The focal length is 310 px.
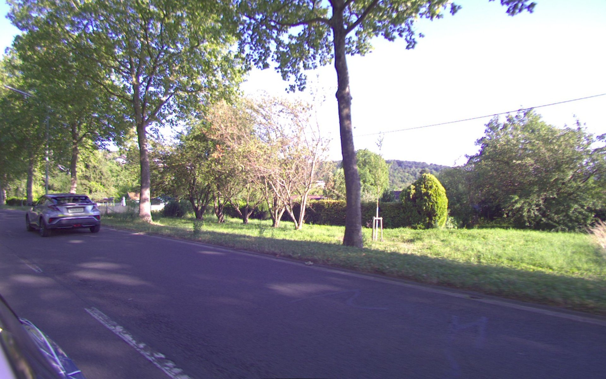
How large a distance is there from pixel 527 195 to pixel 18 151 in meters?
51.9

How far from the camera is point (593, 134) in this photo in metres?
22.0

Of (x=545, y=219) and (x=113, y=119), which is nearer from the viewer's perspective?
(x=113, y=119)

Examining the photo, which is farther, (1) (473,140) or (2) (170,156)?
(1) (473,140)

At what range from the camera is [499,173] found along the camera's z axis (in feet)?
85.1

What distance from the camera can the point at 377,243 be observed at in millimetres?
16700

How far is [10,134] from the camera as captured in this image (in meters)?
34.1

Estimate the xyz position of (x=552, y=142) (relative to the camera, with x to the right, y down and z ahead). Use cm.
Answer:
(1753, -305, 2171)

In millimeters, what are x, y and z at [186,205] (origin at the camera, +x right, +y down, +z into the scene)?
(-13367, 1931, 37585)

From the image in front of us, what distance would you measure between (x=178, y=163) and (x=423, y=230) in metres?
19.0

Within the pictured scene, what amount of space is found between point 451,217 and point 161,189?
26.9m

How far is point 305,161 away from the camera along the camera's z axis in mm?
23637

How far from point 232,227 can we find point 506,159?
23.6 meters

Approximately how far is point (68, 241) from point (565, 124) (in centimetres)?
3385

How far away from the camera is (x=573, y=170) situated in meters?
20.8

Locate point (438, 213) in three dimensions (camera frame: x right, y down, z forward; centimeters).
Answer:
(994, 169, 2233)

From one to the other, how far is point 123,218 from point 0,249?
675cm

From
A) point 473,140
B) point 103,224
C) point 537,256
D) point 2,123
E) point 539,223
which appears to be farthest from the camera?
point 473,140

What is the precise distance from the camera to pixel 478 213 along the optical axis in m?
33.2

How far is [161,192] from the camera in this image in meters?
32.1

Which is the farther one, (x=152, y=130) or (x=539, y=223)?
(x=539, y=223)

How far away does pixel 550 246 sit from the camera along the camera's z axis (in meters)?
13.6

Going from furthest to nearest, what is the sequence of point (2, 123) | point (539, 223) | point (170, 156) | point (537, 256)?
point (2, 123)
point (539, 223)
point (170, 156)
point (537, 256)
